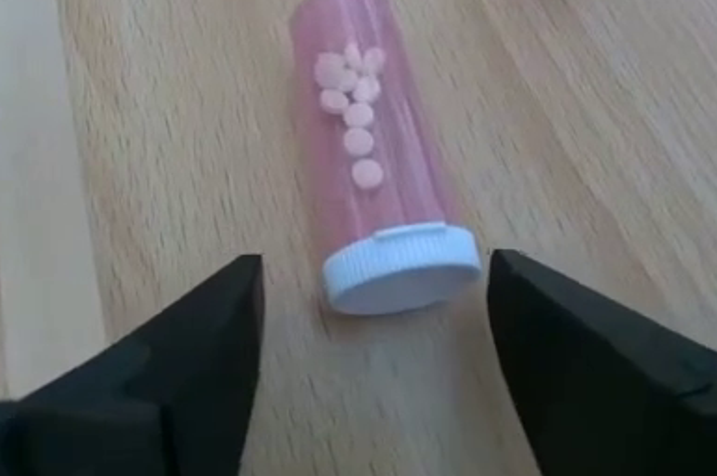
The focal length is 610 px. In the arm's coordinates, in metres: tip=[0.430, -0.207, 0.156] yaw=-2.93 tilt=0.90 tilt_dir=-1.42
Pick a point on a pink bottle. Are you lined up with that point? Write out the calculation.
Pink bottle: pixel (432, 266)
Where the gripper would land, going straight down: (377, 278)
Error right in the image: about 0.008 m
Error up in the image: about -0.003 m
Image right, in the arm's axes = (cos(yaw), sin(yaw)) = (cos(-2.93), sin(-2.93)) = (-0.978, -0.210)
Image up, in the arm's axes = (-sin(yaw), cos(yaw)) = (0.210, -0.978)
Move = error right * image right + error up * image up = 0.008 * (-0.978, -0.210) + (-0.003) * (0.210, -0.978) = (-0.008, 0.001) m
Goal = tip + move = (0.430, -0.207) + (-0.008, 0.001) = (0.422, -0.206) m
Distance to move = sqrt((-0.008)^2 + 0.001^2) = 0.008 m
Lined up (within 0.02 m)? 0.008 < 0.02, so yes
